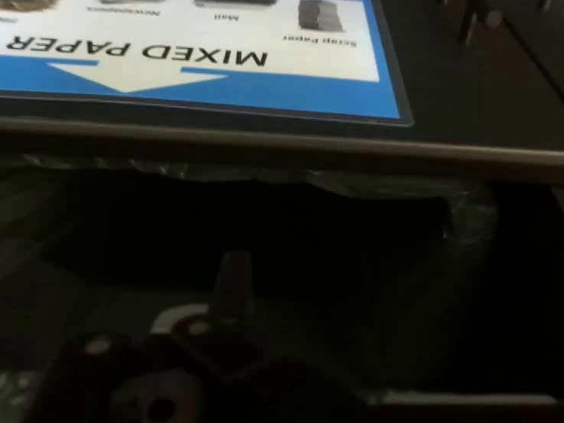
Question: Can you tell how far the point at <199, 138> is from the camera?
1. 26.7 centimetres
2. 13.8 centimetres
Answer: 1

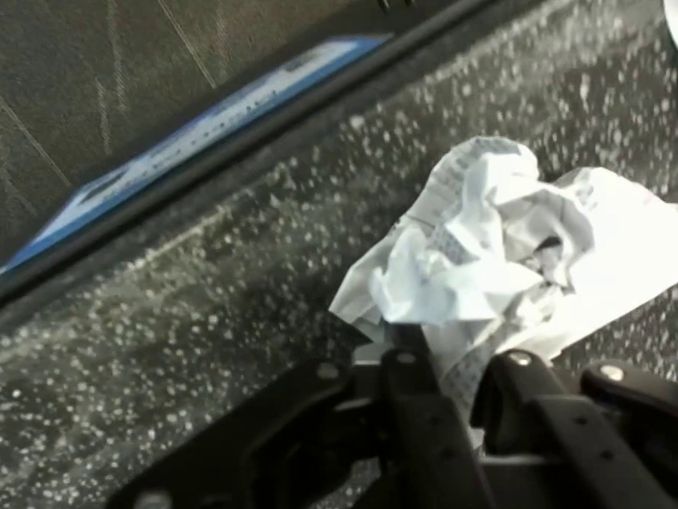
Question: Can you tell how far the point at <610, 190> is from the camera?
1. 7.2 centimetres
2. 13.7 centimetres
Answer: 2

